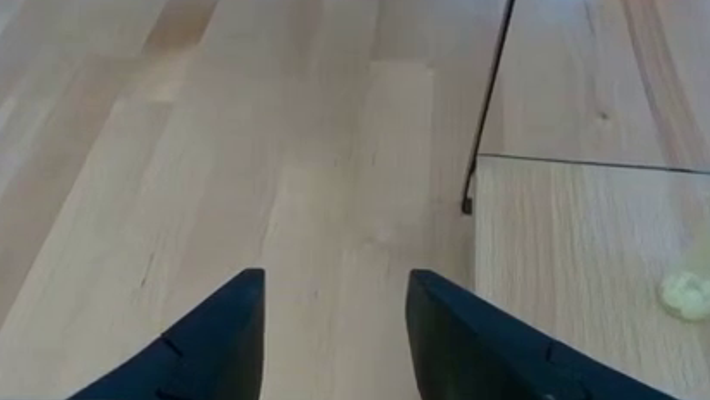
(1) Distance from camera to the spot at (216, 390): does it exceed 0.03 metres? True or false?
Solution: True
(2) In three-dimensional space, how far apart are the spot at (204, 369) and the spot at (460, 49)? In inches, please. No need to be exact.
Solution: 16 inches
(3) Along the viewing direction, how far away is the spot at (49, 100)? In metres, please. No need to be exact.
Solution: 0.41 metres
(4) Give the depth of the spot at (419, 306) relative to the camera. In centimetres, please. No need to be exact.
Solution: 10 centimetres
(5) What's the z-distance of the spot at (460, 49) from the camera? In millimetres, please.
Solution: 439 millimetres
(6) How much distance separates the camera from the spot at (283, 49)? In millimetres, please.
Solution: 442 millimetres
